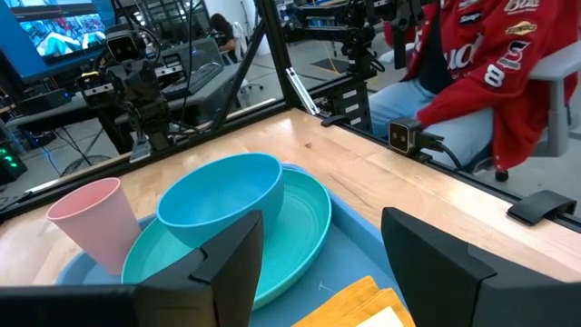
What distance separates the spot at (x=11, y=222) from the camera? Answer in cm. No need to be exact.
roughly 63 cm

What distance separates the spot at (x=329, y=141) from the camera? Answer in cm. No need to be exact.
roughly 57 cm

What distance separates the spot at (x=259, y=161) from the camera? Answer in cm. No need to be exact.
roughly 38 cm

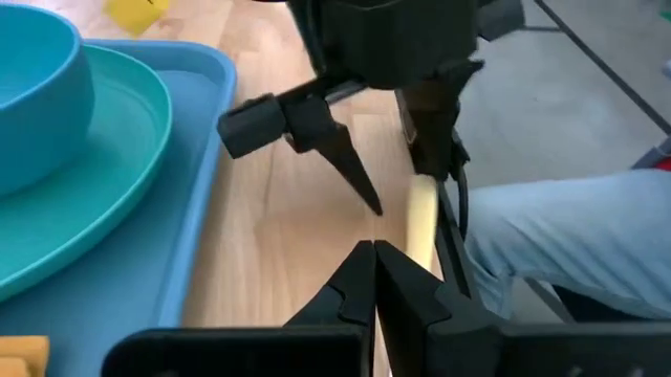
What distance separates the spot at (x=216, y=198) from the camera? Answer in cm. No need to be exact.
roughly 24 cm

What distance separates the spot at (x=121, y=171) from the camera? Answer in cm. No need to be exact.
roughly 24 cm

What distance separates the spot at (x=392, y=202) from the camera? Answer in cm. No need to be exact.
roughly 24 cm

